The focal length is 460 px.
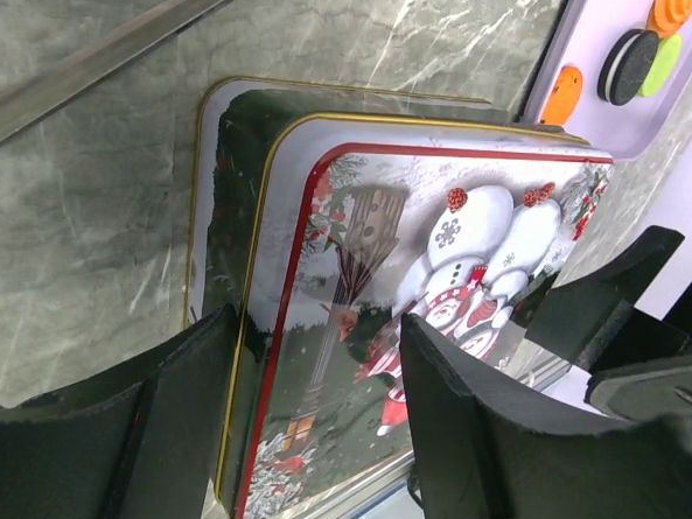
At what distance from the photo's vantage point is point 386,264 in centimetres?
14.5

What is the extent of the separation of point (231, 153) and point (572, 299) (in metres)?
0.225

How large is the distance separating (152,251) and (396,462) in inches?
14.75

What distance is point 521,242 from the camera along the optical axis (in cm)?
18.9

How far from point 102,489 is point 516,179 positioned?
0.494 ft

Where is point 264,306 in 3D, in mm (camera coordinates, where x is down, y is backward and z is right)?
(13, -131, -23)

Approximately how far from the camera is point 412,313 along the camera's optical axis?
0.153 meters

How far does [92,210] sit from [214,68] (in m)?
0.059

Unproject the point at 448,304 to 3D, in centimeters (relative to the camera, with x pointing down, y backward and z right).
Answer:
(1.8, -18.1, 4.0)

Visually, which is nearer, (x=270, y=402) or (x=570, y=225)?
(x=270, y=402)

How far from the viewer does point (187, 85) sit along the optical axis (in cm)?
14.2

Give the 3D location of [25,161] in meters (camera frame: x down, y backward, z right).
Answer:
(-0.027, -0.124, -0.089)

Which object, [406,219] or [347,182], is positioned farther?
[406,219]

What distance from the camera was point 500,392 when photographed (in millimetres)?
83

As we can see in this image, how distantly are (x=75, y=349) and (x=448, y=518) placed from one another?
0.466 ft

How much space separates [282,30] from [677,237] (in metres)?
0.257

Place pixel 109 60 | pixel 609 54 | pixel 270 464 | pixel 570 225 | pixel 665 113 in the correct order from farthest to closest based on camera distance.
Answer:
pixel 665 113 → pixel 609 54 → pixel 570 225 → pixel 270 464 → pixel 109 60

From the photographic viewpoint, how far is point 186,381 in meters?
0.101

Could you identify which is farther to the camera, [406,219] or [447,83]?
[447,83]

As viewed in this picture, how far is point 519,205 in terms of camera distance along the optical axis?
0.569 feet

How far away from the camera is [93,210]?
0.143 meters

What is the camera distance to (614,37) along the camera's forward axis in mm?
286

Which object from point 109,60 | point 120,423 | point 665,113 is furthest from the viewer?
point 665,113
